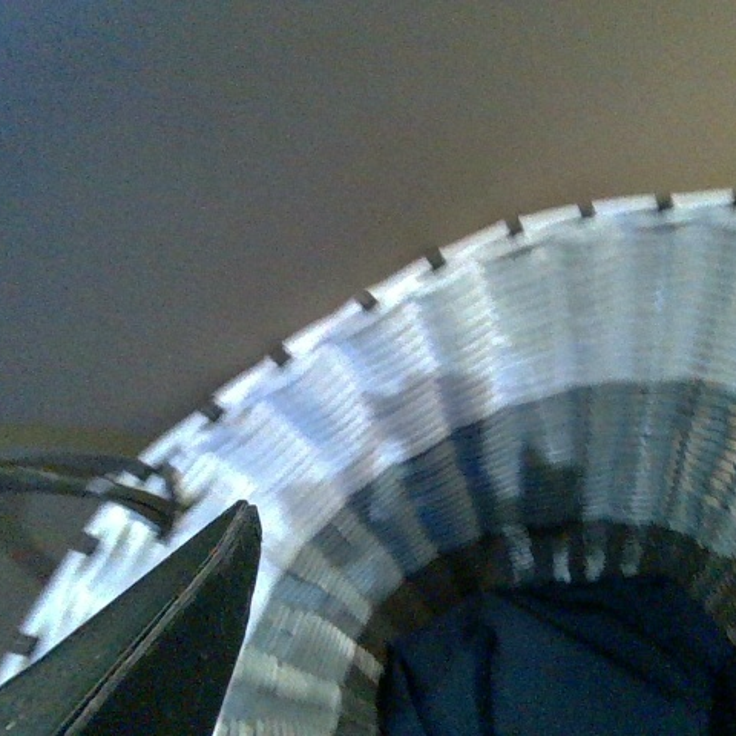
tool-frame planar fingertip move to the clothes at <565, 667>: Right 0.080 meters, down 0.335 meters
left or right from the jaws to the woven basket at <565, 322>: Right
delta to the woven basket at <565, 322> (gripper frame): Right 0.054 meters, down 0.064 meters, forward 0.210 meters
